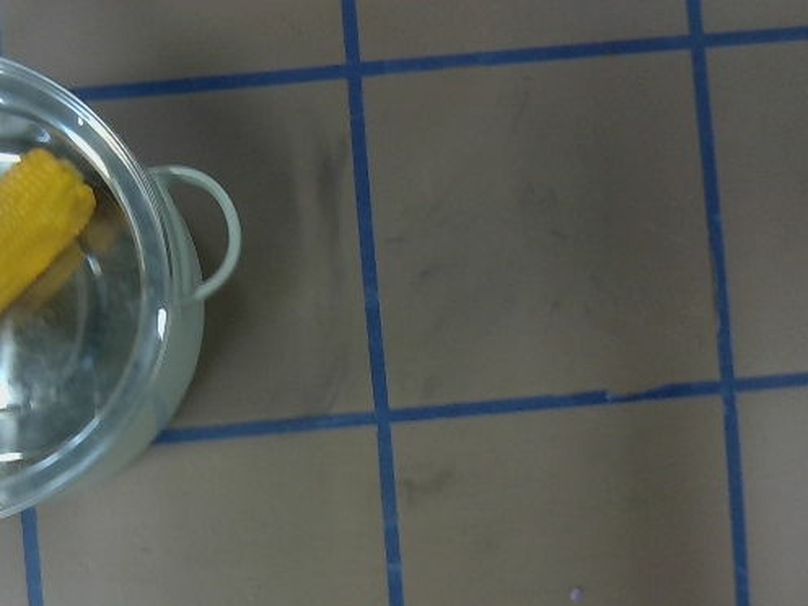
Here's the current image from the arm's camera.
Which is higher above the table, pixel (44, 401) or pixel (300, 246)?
pixel (44, 401)
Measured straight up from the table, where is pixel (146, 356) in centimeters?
12.7cm
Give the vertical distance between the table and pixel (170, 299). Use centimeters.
12.8cm
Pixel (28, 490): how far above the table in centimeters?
13.7cm
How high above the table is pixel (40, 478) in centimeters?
13.5cm
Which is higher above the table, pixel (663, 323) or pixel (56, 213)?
pixel (56, 213)
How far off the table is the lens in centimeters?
50.2cm
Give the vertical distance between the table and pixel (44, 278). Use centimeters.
6.2cm
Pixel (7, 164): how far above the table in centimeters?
7.5cm
